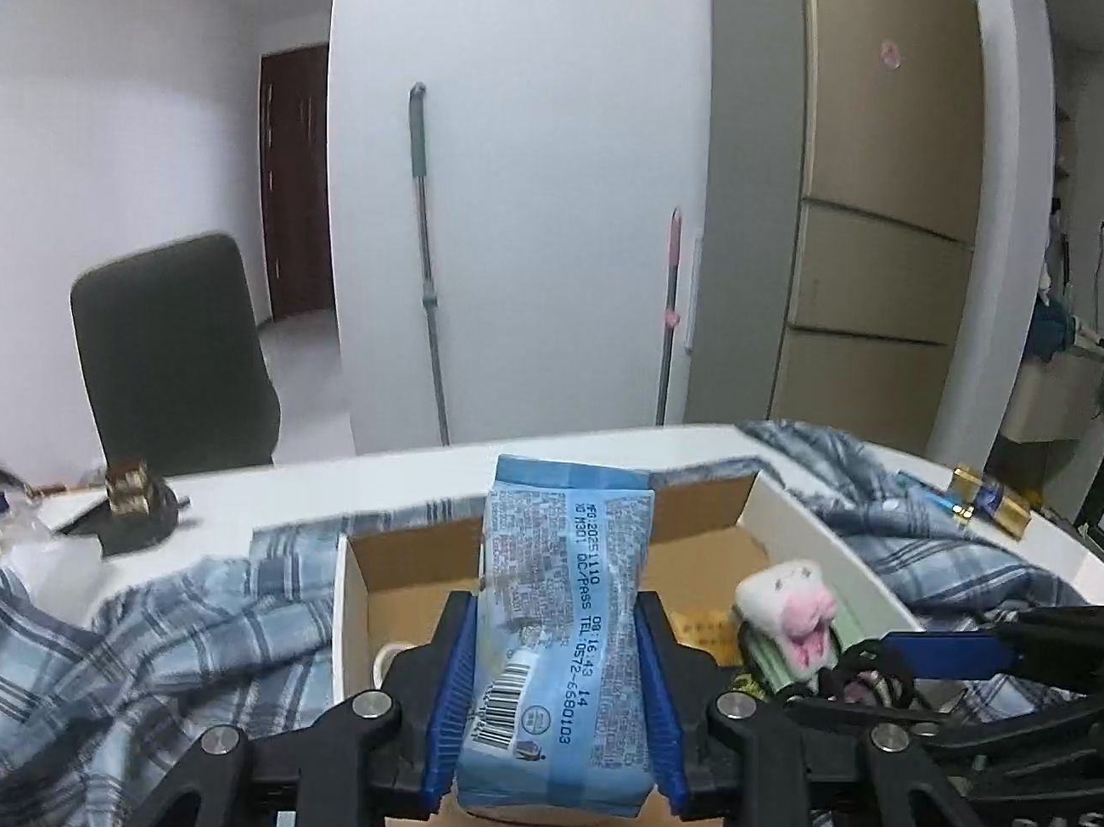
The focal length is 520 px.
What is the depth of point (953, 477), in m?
0.35
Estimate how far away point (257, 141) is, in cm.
284.8
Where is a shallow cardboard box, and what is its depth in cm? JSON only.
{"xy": [715, 533], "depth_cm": 31.0}
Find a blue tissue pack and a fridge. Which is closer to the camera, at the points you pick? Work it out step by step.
Blue tissue pack: at (555, 731), depth ~ 9.2 cm
Fridge: at (866, 222), depth ~ 78.5 cm
Depths: 9.2 < 78.5
Closer to the camera: blue tissue pack
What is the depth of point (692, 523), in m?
0.30
